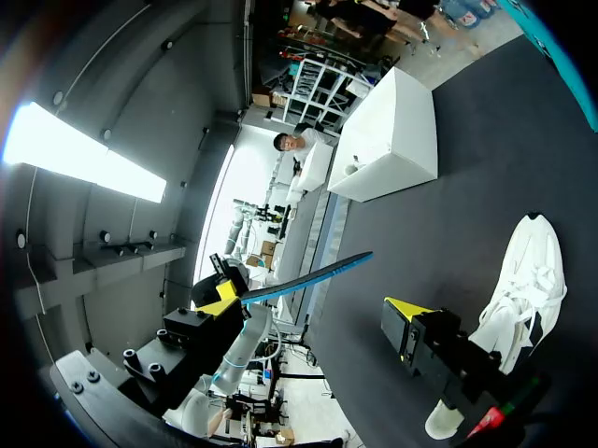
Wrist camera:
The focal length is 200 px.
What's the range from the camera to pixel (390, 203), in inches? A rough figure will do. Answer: 21 in.
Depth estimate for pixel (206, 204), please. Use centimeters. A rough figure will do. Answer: 427 cm.
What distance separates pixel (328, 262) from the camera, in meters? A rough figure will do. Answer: 0.90 m.
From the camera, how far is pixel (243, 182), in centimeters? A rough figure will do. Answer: 451 cm.
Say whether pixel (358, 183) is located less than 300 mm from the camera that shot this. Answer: No.
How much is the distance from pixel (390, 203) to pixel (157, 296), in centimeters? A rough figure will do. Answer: 539 cm.
